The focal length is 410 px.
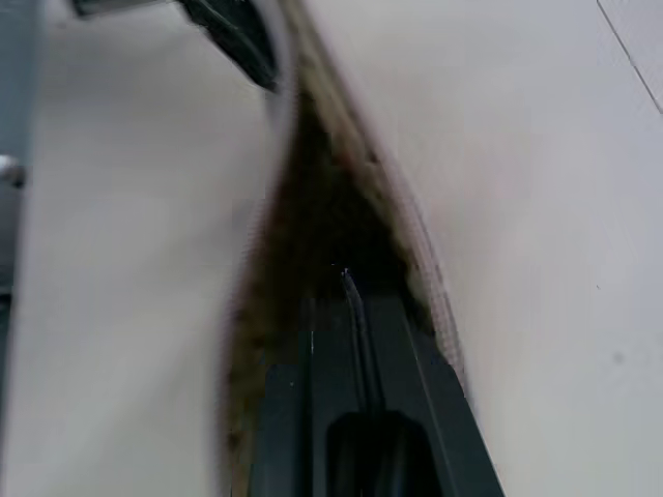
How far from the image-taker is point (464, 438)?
0.057m

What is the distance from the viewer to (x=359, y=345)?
2.67 inches

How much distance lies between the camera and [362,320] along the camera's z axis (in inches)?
2.83

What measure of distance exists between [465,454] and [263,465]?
0.028m

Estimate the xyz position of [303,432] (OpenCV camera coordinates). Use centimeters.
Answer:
(-0.3, 2.6, 5.7)

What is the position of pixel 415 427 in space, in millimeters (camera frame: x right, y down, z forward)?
(13, 26, 58)

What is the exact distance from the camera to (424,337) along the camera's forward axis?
7.0cm

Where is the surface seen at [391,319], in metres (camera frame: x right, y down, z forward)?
(0.012, 0.013, 0.072)

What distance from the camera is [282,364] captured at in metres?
0.066

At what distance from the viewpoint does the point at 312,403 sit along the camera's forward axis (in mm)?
59

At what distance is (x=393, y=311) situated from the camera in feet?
0.244

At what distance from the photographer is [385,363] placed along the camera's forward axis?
0.064 metres

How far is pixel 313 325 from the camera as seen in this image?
0.235 ft
